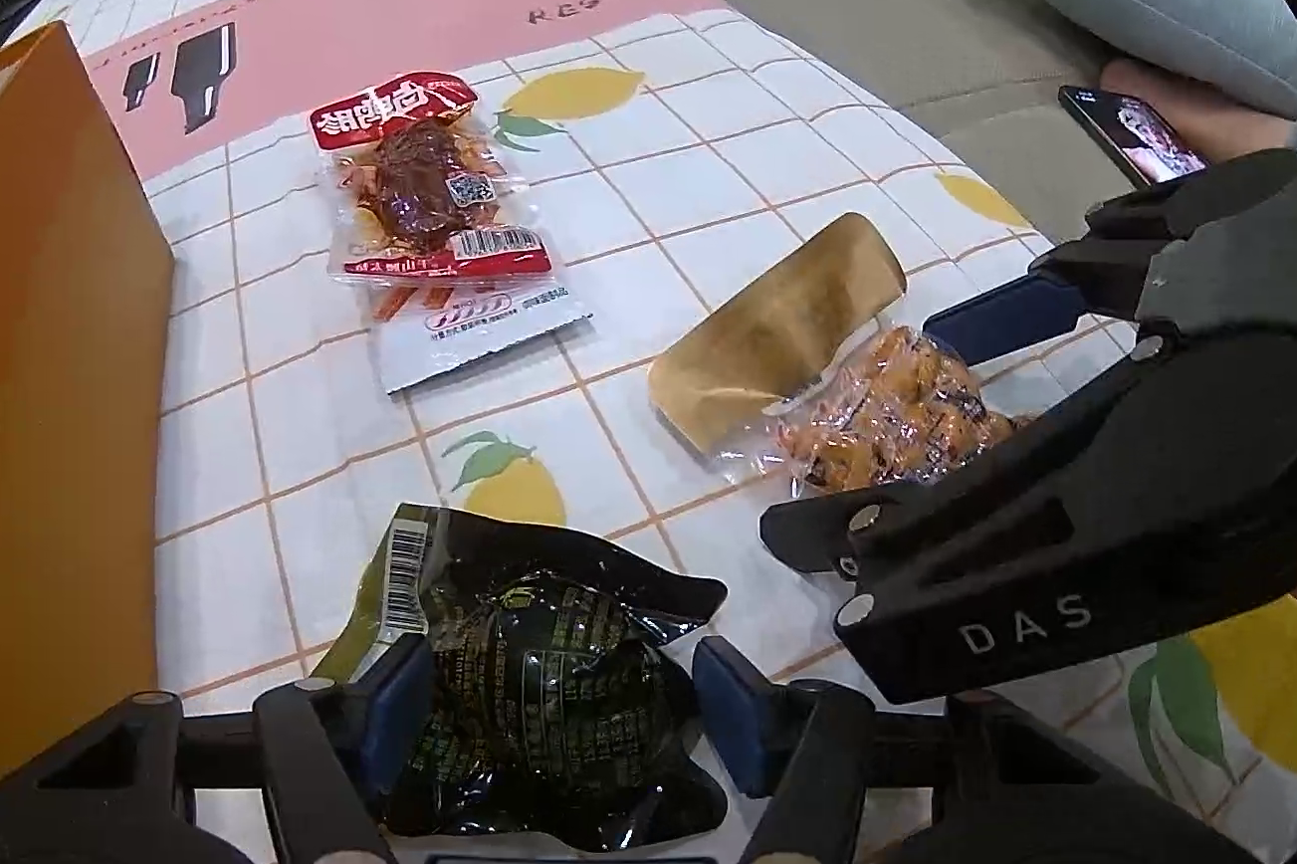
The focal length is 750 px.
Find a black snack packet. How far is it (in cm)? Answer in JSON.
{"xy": [564, 724], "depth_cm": 13.2}
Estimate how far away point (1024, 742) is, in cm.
7.7
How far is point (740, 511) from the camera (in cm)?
18.1
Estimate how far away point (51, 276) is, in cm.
14.9
